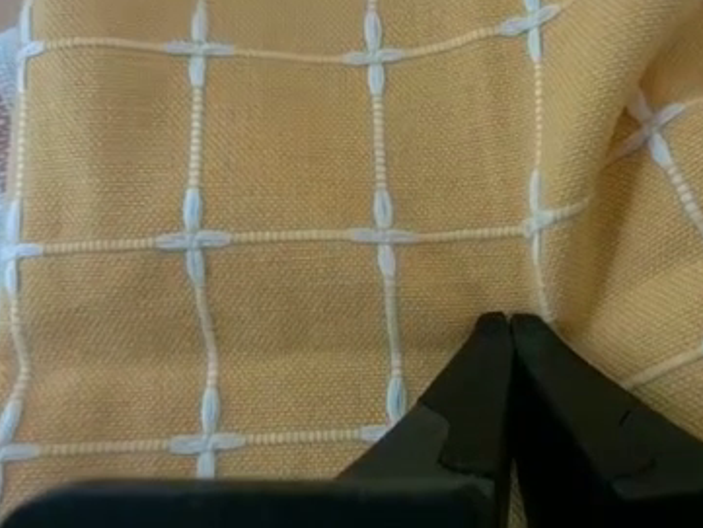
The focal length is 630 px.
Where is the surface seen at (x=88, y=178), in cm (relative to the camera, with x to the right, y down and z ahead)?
(-4.5, -1.5, 11.9)

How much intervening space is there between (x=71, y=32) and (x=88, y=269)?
4.4 centimetres

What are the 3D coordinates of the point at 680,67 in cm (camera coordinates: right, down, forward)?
(5.4, -3.2, 9.5)

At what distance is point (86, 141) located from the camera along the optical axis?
12.0 cm

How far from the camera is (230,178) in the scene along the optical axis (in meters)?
0.115

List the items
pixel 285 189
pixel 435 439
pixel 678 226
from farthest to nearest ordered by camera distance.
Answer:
pixel 285 189 > pixel 678 226 > pixel 435 439

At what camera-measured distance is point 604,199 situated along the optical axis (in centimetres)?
10.0

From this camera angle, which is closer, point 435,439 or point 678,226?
point 435,439

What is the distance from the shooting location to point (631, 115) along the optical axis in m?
0.098

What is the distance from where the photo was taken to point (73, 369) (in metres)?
0.118

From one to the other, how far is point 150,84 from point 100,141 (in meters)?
0.014

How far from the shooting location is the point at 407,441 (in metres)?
0.065

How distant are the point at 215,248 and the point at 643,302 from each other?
0.072 metres

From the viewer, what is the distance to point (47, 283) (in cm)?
11.7

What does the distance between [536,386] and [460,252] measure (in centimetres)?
3.3

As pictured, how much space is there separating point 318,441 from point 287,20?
78 mm

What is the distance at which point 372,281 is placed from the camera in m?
0.108

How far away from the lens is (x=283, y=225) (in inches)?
4.41

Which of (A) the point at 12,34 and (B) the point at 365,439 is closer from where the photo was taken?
(B) the point at 365,439

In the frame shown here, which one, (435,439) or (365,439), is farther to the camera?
(365,439)

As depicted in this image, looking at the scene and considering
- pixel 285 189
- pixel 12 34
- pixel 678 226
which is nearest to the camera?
pixel 678 226

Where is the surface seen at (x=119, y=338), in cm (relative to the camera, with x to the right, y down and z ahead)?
(-3.9, 1.3, 11.7)
